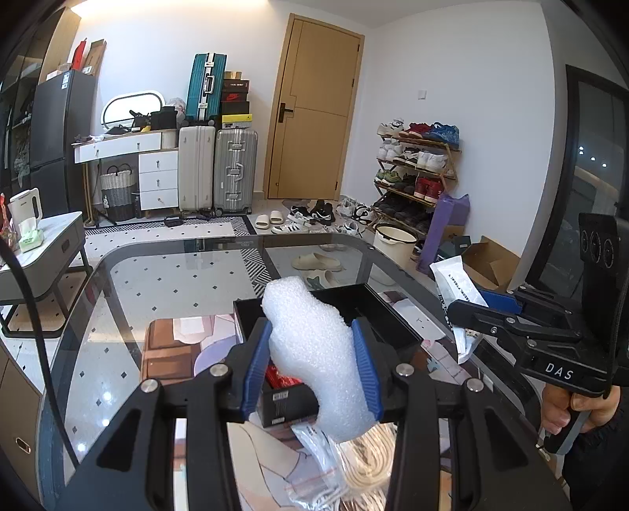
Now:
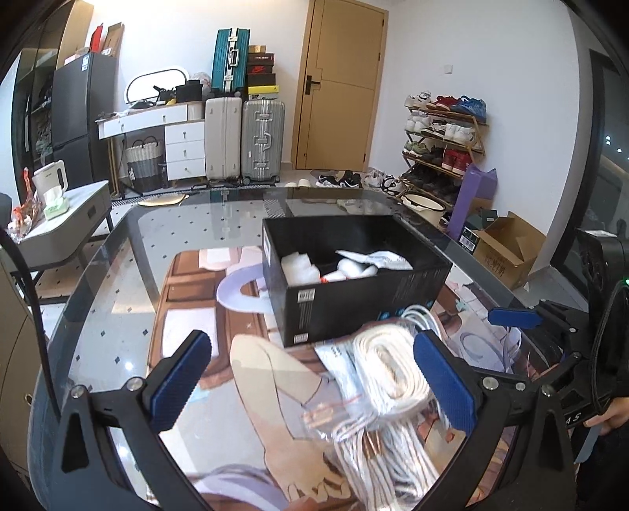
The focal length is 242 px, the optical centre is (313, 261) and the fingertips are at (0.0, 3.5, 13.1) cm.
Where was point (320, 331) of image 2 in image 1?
[296, 413]
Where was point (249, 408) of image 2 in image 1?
[238, 483]
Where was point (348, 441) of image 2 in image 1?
[327, 508]
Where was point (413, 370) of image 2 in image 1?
[383, 454]
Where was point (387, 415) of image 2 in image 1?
[360, 488]
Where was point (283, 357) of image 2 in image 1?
[263, 437]
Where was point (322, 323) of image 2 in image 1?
[296, 408]
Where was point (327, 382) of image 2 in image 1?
[305, 457]
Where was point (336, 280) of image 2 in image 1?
[308, 380]
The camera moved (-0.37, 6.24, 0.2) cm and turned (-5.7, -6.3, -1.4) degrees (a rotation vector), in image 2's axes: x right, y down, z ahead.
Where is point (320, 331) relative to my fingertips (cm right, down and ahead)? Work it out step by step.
Same point in image 1: (296, 413)
Lens distortion: too large to triangulate
Depth ~ 21.1 cm
Right of the camera ~ 0.7 cm
Down from the camera ~ 6.3 cm
From the fingertips = (right, down, depth) - fingertips = (0.7, 6.3, 21.1) - (0.0, 3.5, 13.1) = (0.7, 2.8, 8.0) cm
Between the fingers? no
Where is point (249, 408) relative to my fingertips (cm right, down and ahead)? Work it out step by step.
Same point in image 1: (238, 483)
Lens distortion: too large to triangulate
Depth ~ 15.6 cm
Right of the camera ~ -4.9 cm
Down from the camera ~ 11.2 cm
From the fingertips = (right, down, depth) - fingertips = (-4.9, 11.2, 15.6) - (0.0, 3.5, 13.1) = (-4.9, 7.7, 2.5) cm
Between the fingers? no
